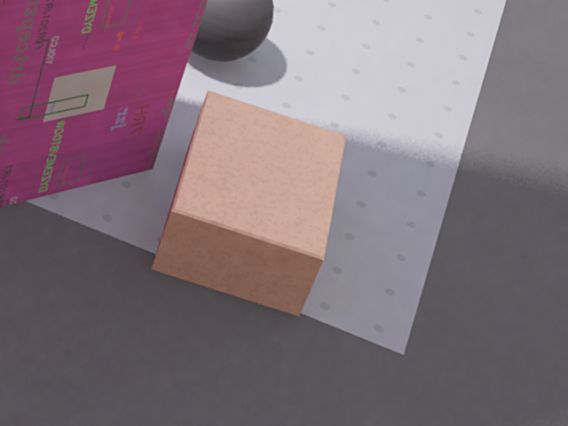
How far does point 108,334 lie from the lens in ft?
1.759

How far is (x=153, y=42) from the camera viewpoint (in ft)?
1.808

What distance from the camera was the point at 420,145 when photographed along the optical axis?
659 millimetres

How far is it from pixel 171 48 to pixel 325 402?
12.7 centimetres

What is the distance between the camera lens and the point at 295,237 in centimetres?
55.2

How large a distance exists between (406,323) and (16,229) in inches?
5.39

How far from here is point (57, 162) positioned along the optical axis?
565mm

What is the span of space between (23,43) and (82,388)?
0.351 feet

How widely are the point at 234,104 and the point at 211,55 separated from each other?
5.5cm

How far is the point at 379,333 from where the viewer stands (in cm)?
57.3

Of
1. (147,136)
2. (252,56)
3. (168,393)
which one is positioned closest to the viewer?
(168,393)

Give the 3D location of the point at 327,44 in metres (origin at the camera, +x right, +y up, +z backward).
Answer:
(0.018, 0.069, -0.692)

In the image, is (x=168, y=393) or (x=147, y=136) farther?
(x=147, y=136)

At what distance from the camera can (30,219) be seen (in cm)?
56.4

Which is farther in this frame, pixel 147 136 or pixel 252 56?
pixel 252 56

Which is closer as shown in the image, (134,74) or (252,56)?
(134,74)

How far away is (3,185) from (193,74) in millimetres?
119

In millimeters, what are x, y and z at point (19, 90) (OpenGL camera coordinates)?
(-83, 38, -528)

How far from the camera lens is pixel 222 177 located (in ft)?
1.850

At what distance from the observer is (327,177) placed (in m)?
0.581

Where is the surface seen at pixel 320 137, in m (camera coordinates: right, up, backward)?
(0.013, 0.027, -0.596)

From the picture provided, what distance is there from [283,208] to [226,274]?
1.15 inches

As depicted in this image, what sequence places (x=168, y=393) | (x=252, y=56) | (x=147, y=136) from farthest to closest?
(x=252, y=56) > (x=147, y=136) > (x=168, y=393)
